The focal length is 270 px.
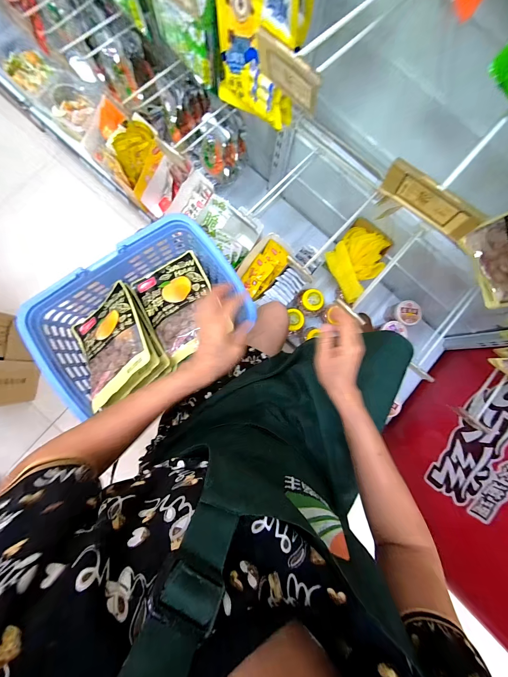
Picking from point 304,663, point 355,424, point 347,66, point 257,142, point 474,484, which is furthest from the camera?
point 257,142

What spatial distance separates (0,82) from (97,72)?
2.067 ft

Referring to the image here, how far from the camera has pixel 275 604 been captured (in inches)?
7.22

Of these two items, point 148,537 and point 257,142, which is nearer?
point 148,537

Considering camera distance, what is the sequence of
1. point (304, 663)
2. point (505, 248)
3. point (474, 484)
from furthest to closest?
point (474, 484), point (505, 248), point (304, 663)

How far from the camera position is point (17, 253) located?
162.5cm

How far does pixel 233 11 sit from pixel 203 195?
0.57 metres

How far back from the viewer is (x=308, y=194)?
0.99 m

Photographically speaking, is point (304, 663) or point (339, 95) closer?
point (304, 663)

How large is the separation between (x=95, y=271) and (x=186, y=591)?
54.3 centimetres

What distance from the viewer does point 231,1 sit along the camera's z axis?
0.40m

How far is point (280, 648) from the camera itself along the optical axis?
6.40 inches

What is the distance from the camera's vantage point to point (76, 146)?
1.04 m

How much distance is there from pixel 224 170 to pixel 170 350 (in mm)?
566

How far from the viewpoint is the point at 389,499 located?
14.80 inches

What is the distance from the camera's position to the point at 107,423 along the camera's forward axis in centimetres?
33.8

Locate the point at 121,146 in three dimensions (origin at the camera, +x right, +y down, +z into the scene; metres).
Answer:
(-0.405, -0.587, 0.816)

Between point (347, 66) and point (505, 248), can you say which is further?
point (347, 66)

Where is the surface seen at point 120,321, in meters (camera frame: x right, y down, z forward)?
(-0.271, -0.035, 0.542)

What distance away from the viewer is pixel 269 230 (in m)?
1.11

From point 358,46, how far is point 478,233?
16.83 inches

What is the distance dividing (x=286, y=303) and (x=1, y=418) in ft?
4.74

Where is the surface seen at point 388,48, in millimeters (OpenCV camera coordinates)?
(248, -535, 493)
